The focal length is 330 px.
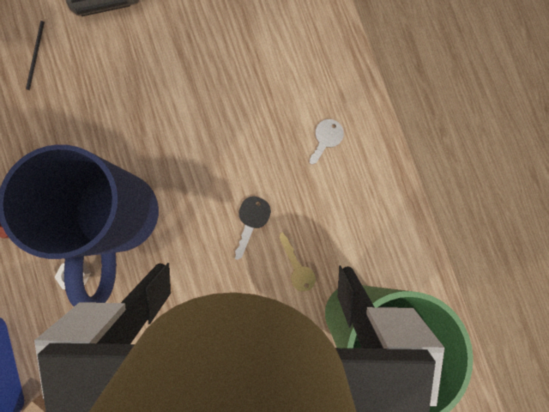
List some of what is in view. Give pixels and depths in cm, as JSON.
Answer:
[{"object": "mug", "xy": [74, 211], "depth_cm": 25.9}, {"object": "key", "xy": [327, 137], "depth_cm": 28.4}]

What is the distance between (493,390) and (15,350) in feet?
1.265

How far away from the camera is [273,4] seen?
0.295 m

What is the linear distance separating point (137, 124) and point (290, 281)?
0.183 metres

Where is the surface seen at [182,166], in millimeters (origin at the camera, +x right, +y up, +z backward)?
(-77, 33, -277)

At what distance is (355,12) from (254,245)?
228 mm

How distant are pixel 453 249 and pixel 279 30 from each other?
996 millimetres

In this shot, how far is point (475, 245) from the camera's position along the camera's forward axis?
1.063 metres

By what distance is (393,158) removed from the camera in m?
0.289

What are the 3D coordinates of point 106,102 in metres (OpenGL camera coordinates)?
(-0.141, 0.087, -0.278)

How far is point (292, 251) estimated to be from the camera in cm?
27.3

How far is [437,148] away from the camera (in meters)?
1.086

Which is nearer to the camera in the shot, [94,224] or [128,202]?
[128,202]

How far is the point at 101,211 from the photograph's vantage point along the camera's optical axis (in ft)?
0.871

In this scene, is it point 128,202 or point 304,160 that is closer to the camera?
point 128,202

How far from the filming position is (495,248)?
3.500 feet

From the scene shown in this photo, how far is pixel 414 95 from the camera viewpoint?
1098 mm

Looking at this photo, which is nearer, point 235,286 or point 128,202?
point 128,202
